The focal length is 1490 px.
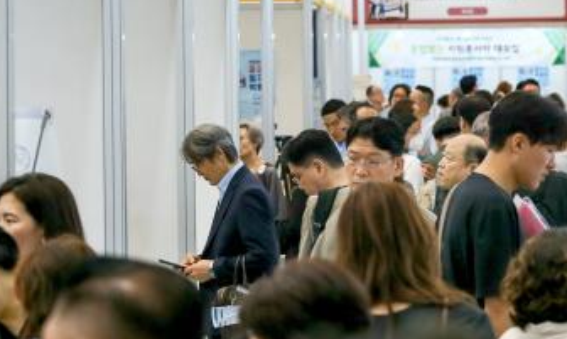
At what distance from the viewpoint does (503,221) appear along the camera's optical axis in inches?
152

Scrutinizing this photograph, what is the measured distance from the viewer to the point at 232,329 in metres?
5.56

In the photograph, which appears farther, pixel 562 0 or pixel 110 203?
pixel 562 0

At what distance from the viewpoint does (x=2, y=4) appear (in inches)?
161

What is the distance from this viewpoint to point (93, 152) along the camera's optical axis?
5.60 metres

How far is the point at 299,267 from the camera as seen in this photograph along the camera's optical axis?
2.40 meters

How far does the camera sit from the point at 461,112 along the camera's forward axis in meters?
8.66

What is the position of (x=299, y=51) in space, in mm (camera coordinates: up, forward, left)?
(987, 12464, -133)

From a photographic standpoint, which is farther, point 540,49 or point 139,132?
point 540,49

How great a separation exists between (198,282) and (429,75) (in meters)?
16.7

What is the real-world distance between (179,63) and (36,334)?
12.7ft

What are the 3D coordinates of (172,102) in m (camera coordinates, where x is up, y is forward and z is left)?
(0.31, 6.81, 0.50)

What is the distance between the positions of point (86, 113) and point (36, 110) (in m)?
0.26

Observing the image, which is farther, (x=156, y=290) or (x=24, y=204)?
(x=24, y=204)

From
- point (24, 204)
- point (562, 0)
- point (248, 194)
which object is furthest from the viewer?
point (562, 0)

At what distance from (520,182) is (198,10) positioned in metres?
4.17

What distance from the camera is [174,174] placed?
6.76 metres

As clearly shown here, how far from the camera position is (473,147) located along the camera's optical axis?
5.71 metres

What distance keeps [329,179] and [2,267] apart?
257 cm

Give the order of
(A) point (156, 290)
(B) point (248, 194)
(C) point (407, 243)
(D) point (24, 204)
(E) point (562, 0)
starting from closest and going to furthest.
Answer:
(A) point (156, 290) → (C) point (407, 243) → (D) point (24, 204) → (B) point (248, 194) → (E) point (562, 0)

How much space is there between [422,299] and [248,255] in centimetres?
265

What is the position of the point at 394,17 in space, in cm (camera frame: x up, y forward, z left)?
(201, 1963, -146)

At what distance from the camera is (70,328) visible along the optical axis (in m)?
2.04
